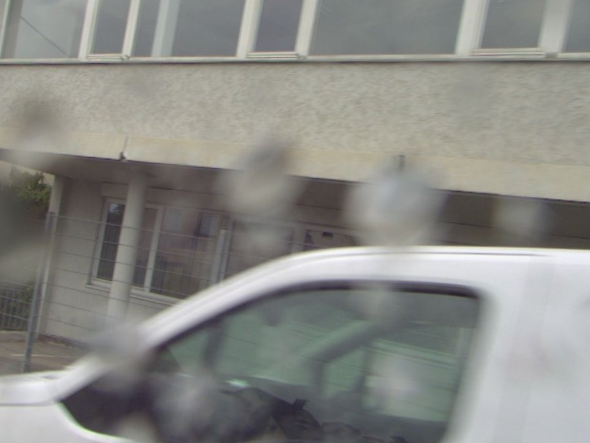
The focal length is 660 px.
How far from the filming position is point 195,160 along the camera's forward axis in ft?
28.3

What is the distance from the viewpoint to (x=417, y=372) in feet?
5.42

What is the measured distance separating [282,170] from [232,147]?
2.56ft

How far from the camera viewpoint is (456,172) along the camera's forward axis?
7269mm

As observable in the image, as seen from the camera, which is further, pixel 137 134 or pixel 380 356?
pixel 137 134

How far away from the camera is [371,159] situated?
7691mm

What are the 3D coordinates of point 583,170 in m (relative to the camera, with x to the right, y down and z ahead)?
(2.74, -0.44, 6.81)

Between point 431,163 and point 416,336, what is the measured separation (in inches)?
233

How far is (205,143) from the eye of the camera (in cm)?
862

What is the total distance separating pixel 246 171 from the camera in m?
8.28

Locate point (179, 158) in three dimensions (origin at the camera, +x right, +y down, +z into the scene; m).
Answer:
(-1.55, -0.80, 8.75)

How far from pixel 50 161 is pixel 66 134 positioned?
94 centimetres

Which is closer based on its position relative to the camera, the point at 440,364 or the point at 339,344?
the point at 440,364

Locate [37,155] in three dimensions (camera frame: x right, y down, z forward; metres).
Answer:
(-3.99, -0.99, 9.93)

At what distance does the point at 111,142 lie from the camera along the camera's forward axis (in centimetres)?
925

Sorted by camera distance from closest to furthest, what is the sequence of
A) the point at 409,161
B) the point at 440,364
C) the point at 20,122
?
1. the point at 440,364
2. the point at 409,161
3. the point at 20,122

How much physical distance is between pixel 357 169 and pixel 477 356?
6.09 m

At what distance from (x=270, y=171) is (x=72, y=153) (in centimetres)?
328

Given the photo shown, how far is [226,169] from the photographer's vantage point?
27.6 feet

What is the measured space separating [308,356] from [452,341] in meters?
0.39

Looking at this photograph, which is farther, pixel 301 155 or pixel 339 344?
pixel 301 155

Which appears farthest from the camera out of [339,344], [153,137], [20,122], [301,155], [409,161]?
[20,122]

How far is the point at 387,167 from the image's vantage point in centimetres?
756
